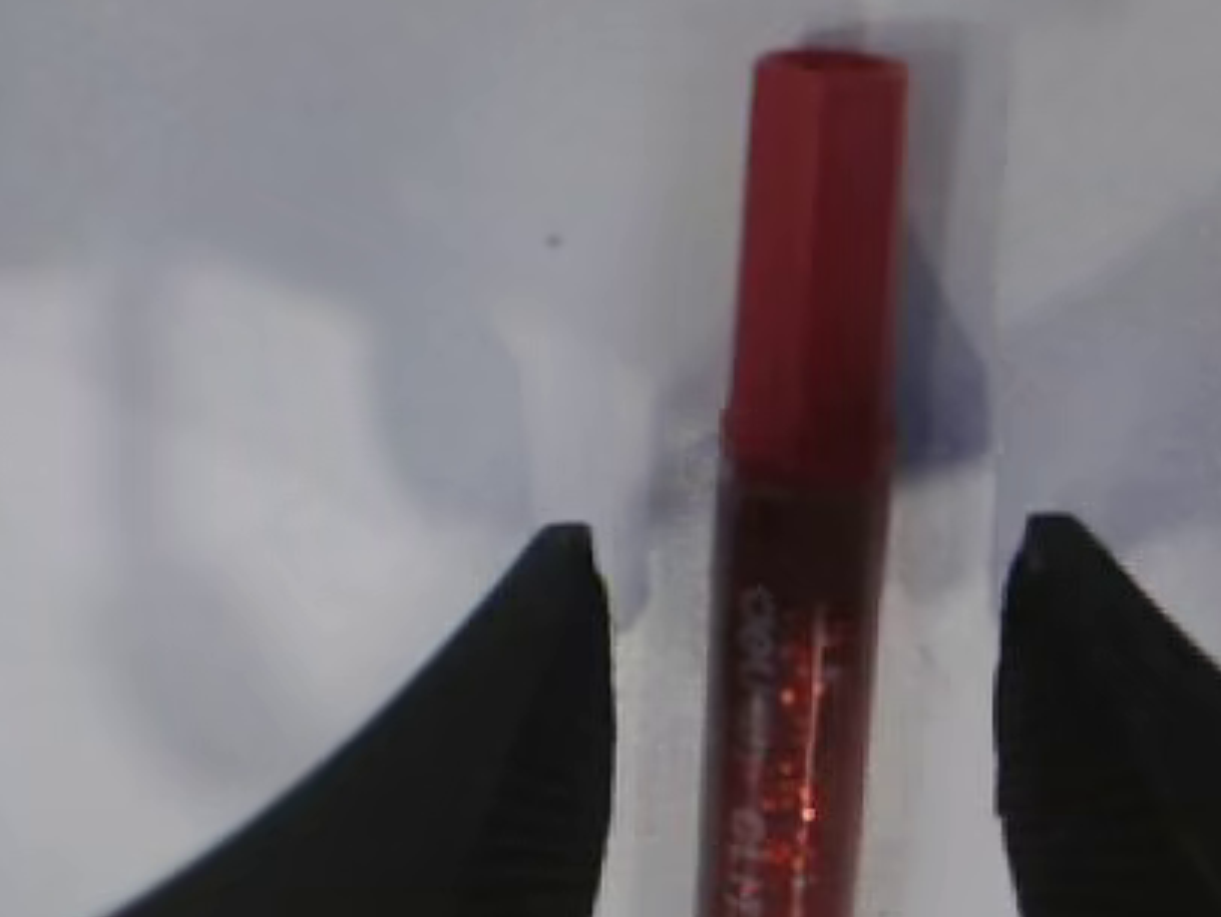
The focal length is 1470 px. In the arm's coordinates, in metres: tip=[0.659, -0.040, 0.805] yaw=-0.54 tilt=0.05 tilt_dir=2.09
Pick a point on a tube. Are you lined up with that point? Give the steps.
Tube: at (807, 584)
Going straight down, the gripper lands at: (798, 562)
Gap right in the picture ~ 0.001 m
Gap up in the picture ~ 0.003 m
Picture right, in the arm's axes = (cos(yaw), sin(yaw)) = (cos(-0.54), sin(-0.54)) = (0.858, -0.514)
Picture up, in the arm's axes = (-sin(yaw), cos(yaw)) = (0.514, 0.858)
Move = gap right * picture right + gap up * picture up = 0.001 * (0.858, -0.514) + 0.003 * (0.514, 0.858) = (0.002, 0.002) m
Target = tip + move = (0.659, -0.040) + (0.002, 0.002) = (0.661, -0.038) m
Distance to move = sqrt(0.002**2 + 0.002**2) = 0.003 m
Lined up (within 0.02 m)? 0.003 < 0.02, so yes
